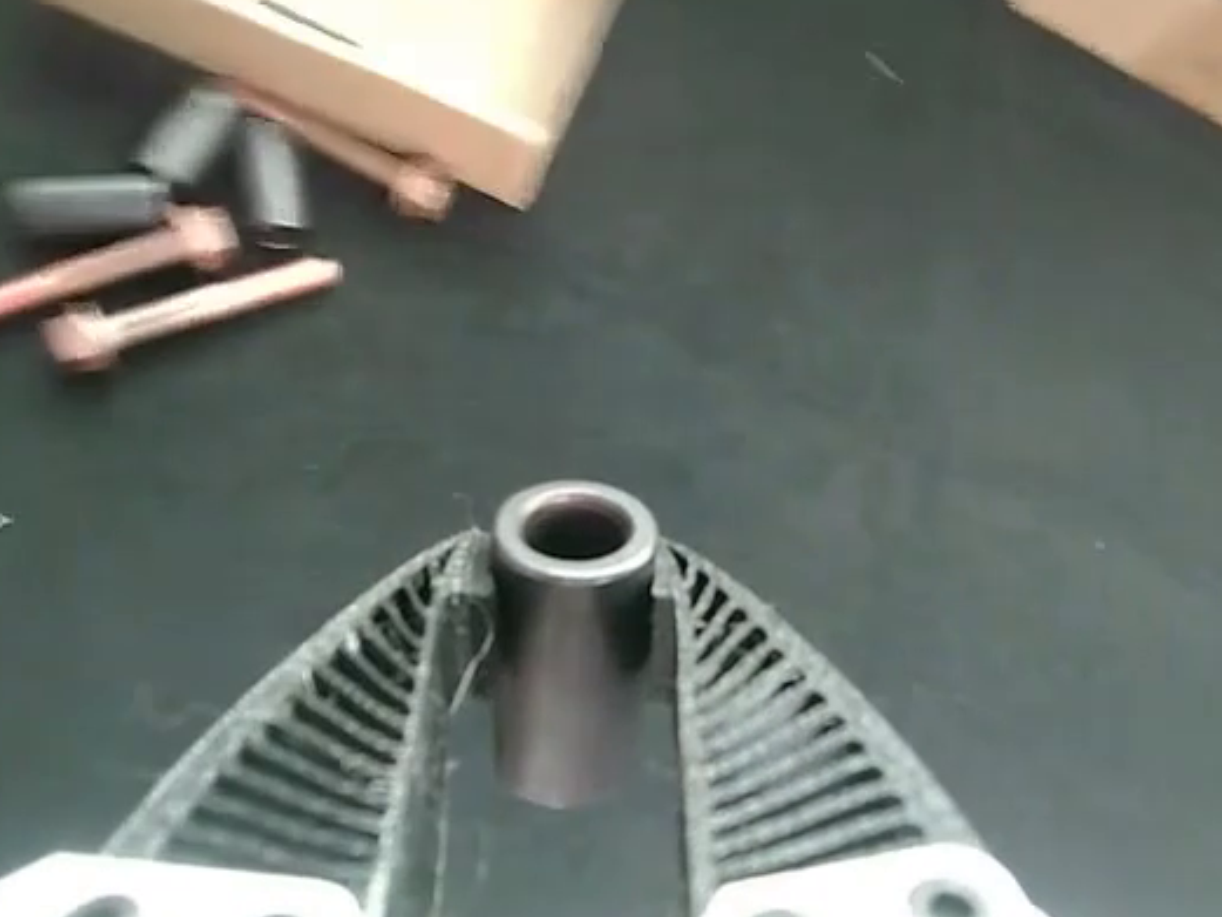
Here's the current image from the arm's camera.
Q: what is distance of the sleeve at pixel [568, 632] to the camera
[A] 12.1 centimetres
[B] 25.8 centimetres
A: [A] 12.1 centimetres
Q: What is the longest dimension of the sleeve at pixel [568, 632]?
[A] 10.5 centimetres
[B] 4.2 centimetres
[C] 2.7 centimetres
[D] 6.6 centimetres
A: [B] 4.2 centimetres
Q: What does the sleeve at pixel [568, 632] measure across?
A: 1.8 centimetres.
